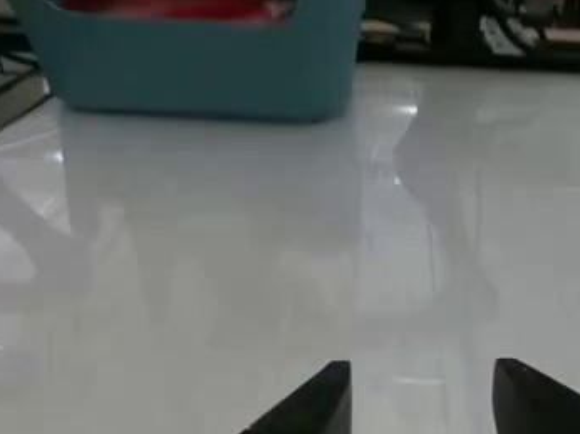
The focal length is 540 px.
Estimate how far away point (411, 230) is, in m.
0.311
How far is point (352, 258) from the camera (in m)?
0.287
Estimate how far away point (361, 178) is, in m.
0.356
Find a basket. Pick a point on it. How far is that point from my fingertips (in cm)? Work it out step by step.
Where the fingertips would meet: pixel (420, 379), depth ~ 10.9 cm
Basket: pixel (200, 59), depth ~ 37.7 cm
Forward = object depth - fingertip depth = 37.7 - 10.9 = 26.8 cm
Right of the fingertips ~ -12.8 cm
Down from the fingertips ~ -17.8 cm
Straight-line distance = sqrt(forward**2 + right**2 + down**2) = sqrt(26.8**2 + (-12.8)**2 + (-17.8)**2) = 34.6 cm
